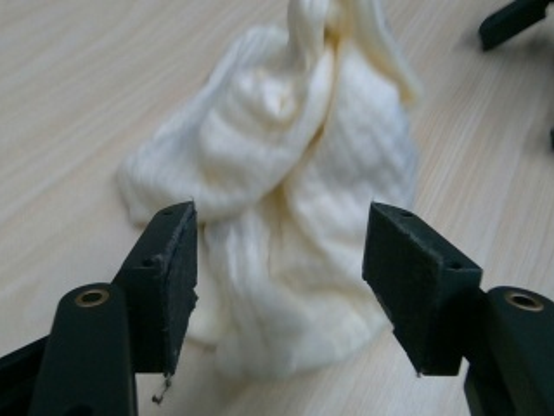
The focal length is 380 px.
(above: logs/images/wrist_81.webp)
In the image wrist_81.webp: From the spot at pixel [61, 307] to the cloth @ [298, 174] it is 3.8 inches.
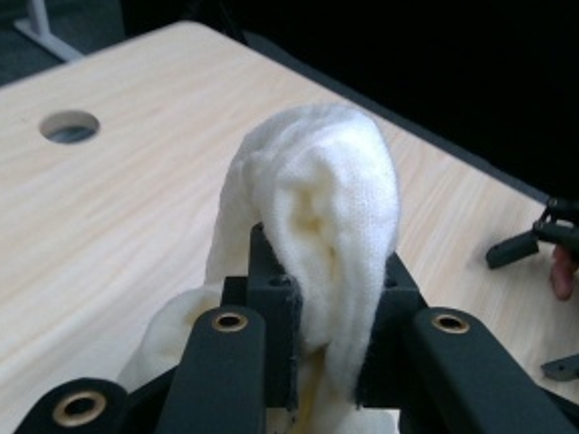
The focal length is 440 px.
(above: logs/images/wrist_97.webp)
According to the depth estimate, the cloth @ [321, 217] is 3.3 inches from the camera.
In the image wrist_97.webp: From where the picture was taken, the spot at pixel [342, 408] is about 3.4 inches away.
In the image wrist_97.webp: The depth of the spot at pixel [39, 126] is 14.8 inches.
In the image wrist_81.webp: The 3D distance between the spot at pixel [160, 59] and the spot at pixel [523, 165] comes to 8.7 inches.
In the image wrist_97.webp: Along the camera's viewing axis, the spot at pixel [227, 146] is 16.1 inches out.
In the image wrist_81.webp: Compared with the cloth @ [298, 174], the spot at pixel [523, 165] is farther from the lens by 3.2 inches.
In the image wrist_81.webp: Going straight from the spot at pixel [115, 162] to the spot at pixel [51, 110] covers 2.0 inches.
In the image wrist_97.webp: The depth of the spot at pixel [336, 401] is 3.4 inches.
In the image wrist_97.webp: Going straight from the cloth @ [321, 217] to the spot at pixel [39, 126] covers 14.9 inches.
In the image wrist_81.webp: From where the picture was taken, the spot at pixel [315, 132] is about 5.3 inches away.
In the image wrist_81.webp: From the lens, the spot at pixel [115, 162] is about 7.0 inches away.
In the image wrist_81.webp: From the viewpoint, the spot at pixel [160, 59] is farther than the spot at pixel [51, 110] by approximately 1.3 inches.
